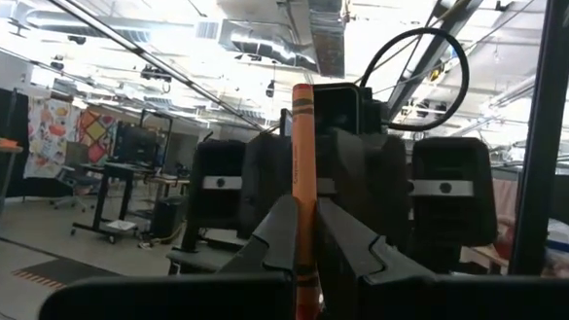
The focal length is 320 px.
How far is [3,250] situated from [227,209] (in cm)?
413.9

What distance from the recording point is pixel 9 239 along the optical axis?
11.115 ft

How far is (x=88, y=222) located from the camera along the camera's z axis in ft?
14.430

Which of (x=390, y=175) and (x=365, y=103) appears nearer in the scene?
(x=390, y=175)

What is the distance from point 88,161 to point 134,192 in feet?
3.102

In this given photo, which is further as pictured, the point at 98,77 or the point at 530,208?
the point at 98,77

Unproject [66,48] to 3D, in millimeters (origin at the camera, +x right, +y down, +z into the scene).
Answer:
(-3668, -1884, 5153)

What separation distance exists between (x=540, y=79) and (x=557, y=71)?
0.085 ft

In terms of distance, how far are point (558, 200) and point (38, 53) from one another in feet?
22.989

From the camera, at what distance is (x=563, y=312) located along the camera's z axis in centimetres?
3.7

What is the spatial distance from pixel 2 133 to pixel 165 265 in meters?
2.944

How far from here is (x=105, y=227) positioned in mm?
4144

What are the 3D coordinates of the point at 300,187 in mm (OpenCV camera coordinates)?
(5, 9, 103)

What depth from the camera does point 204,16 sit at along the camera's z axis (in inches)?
169.14

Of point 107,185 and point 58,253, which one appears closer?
point 58,253

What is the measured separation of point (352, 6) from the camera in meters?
3.206

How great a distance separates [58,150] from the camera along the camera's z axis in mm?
4941

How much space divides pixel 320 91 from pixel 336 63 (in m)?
4.040

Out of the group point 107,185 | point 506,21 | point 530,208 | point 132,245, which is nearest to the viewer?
point 530,208

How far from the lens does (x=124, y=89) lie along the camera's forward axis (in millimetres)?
5442

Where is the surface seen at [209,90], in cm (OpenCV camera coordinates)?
(-130.7, -120.6, 545.6)

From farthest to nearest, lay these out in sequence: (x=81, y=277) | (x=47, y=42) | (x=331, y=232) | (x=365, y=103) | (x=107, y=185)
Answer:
(x=47, y=42), (x=107, y=185), (x=81, y=277), (x=365, y=103), (x=331, y=232)

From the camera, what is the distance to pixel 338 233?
77mm
